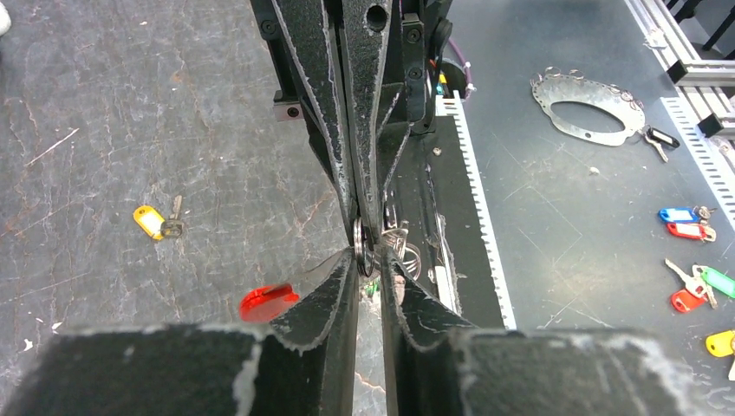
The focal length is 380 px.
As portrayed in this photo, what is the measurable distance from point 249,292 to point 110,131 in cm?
27.8

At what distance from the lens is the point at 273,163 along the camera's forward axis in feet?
1.526

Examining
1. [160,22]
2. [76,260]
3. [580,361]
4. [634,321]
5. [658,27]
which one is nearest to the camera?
[580,361]

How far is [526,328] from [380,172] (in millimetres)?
324

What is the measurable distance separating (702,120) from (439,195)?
448 mm

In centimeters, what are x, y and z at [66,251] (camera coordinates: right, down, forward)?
(-32.2, 4.5, 38.9)

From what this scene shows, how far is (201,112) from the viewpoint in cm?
48.8

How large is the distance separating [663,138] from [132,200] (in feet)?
2.349

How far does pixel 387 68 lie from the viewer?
0.166 metres

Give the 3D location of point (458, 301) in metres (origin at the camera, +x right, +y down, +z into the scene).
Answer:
(0.092, 0.100, 0.409)

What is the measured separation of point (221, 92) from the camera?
50.7cm

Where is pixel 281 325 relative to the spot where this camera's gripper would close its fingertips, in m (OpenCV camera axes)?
(-0.017, 0.006, -0.070)

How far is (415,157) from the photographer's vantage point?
0.490 m

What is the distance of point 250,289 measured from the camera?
1.289ft

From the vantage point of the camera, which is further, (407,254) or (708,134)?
(708,134)

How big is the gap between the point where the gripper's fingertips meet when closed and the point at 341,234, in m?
0.285

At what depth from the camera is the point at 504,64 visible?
590mm

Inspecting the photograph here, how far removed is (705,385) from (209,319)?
52.5 centimetres

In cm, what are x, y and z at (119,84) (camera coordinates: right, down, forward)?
(-33.9, -16.6, 49.4)

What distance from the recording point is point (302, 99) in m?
0.173

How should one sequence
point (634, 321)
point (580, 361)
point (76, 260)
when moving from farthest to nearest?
point (634, 321) > point (76, 260) > point (580, 361)

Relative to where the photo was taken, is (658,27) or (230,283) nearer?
(230,283)

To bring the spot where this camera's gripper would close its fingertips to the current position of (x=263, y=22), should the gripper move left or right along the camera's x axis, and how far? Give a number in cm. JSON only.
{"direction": "left", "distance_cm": 4.5}

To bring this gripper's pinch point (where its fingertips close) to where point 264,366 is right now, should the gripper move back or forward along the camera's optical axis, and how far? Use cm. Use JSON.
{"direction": "back", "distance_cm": 11.8}

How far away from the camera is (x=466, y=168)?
0.491 m

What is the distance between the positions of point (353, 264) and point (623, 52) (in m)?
0.727

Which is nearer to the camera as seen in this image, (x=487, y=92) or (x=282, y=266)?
(x=282, y=266)
